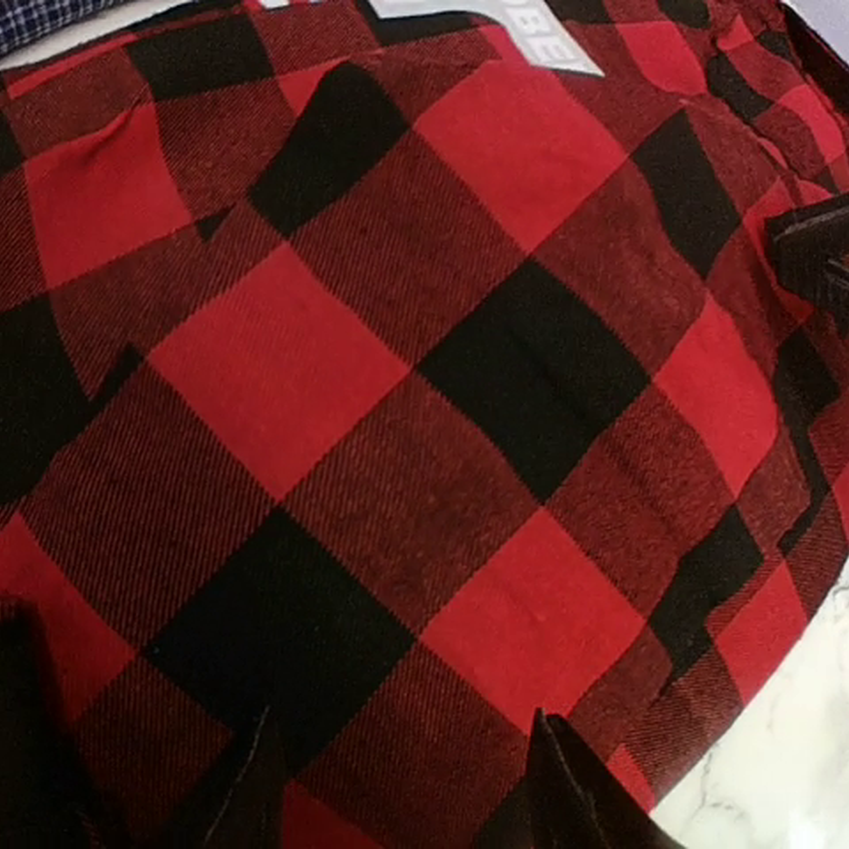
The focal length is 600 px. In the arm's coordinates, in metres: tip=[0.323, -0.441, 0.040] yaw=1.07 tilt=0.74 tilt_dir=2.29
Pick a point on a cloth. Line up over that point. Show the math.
Cloth: at (372, 393)
Going straight down, the gripper lands at: (382, 727)
Error right in the image ≈ -0.003 m
Error up in the image ≈ 0.066 m
Image right, in the arm's axes = (cos(yaw), sin(yaw)) = (cos(1.07), sin(1.07)) = (0.480, 0.877)
Image up, in the arm's axes = (-sin(yaw), cos(yaw)) = (-0.877, 0.480)
Move = error right · image right + error up · image up = -0.003 · (0.480, 0.877) + 0.066 · (-0.877, 0.480) = (-0.059, 0.029) m
New position = tip + move = (0.323, -0.441) + (-0.059, 0.029) = (0.264, -0.412) m
Distance to move = √((-0.059)² + 0.029²) = 0.066 m
Already lined up (within 0.02 m)? 0.066 ≥ 0.02, so no
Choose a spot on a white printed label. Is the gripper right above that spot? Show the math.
White printed label: at (540, 36)
Going straight down, the gripper lands at: (382, 727)
Error right in the image ≈ 0.056 m
Error up in the image ≈ 0.203 m
Image right, in the arm's axes = (cos(yaw), sin(yaw)) = (cos(1.07), sin(1.07)) = (0.480, 0.877)
Image up, in the arm's axes = (-sin(yaw), cos(yaw)) = (-0.877, 0.480)
Move = error right · image right + error up · image up = 0.056 · (0.480, 0.877) + 0.203 · (-0.877, 0.480) = (-0.151, 0.147) m
New position = tip + move = (0.323, -0.441) + (-0.151, 0.147) = (0.172, -0.294) m
Distance to move = √((-0.151)² + 0.147²) = 0.211 m
Lined up (within 0.02 m)? 0.211 ≥ 0.02, so no
